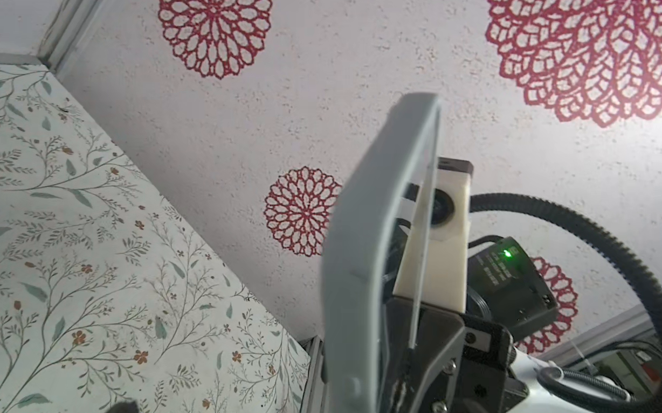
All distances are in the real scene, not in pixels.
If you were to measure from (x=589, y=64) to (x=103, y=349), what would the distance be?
0.76m

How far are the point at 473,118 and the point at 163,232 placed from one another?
548 millimetres

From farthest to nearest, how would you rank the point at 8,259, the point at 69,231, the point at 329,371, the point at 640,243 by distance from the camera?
the point at 640,243, the point at 69,231, the point at 8,259, the point at 329,371

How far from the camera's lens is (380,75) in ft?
2.04

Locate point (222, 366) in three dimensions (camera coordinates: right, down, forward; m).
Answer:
(-0.163, 0.223, 0.517)

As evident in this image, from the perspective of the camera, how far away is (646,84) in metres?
0.59

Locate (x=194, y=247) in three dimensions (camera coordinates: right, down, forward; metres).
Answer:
(-0.247, 0.070, 0.629)

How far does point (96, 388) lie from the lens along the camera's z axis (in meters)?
0.36

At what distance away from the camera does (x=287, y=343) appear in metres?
0.68

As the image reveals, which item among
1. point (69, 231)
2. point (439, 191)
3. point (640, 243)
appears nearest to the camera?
point (439, 191)

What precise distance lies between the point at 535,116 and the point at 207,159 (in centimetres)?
57.7

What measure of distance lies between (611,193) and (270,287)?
2.050 feet

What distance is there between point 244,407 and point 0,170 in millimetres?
436

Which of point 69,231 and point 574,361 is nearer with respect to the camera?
point 69,231

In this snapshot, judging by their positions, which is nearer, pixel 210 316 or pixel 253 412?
pixel 253 412

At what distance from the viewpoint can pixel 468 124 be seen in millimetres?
631

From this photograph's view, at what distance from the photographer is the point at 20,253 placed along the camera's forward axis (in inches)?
14.88

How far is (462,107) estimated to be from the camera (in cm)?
62.4

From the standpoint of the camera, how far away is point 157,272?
1.722 ft

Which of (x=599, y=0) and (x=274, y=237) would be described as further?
(x=274, y=237)

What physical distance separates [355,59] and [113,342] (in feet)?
1.74

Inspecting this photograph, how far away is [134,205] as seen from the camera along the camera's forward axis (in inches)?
22.49

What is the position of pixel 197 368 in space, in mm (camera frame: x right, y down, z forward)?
(-186, 211, 480)
